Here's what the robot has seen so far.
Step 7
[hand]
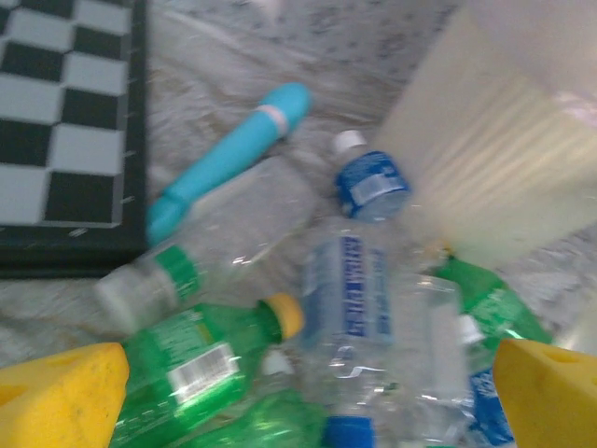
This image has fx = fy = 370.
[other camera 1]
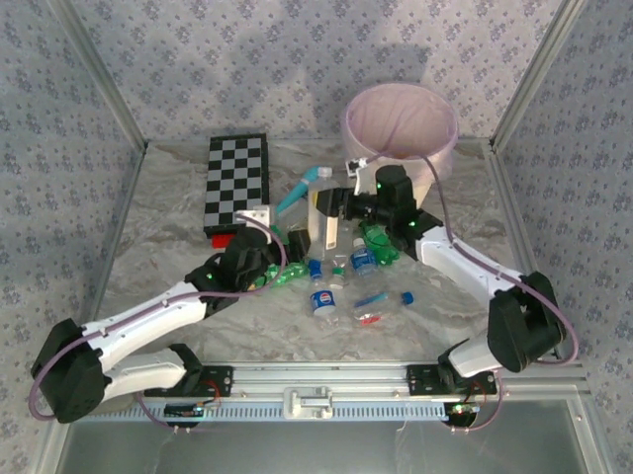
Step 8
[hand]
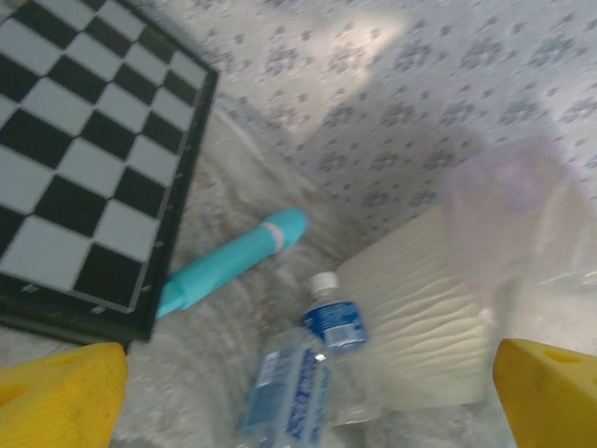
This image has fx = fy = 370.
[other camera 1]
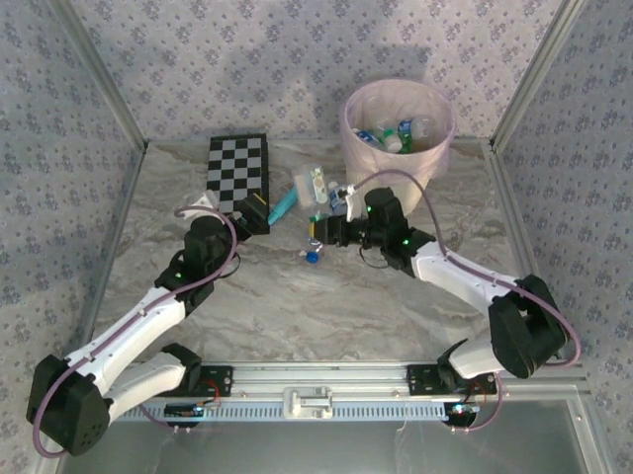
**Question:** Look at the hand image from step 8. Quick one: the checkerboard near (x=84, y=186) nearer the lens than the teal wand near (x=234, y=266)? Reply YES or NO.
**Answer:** YES

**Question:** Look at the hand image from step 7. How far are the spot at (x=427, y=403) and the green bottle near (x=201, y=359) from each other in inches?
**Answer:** About 6.0 inches

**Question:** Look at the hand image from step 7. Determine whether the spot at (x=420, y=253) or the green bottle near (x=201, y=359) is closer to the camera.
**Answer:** The green bottle near (x=201, y=359)

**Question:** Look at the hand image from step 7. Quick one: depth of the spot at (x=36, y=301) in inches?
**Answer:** About 8.8 inches

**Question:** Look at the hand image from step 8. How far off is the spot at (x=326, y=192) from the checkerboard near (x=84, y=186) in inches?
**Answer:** About 15.9 inches

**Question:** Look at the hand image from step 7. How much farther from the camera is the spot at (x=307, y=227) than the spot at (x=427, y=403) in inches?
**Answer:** About 4.1 inches

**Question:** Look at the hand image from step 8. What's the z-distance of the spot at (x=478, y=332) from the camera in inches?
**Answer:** About 13.1 inches

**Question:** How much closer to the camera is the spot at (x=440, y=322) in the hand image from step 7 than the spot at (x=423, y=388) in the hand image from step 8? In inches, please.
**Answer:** 4.5 inches

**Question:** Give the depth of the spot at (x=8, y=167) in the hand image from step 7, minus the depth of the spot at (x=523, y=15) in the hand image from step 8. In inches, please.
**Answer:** -8.5 inches

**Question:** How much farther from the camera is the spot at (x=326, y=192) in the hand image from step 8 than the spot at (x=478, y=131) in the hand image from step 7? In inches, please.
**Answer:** 13.0 inches

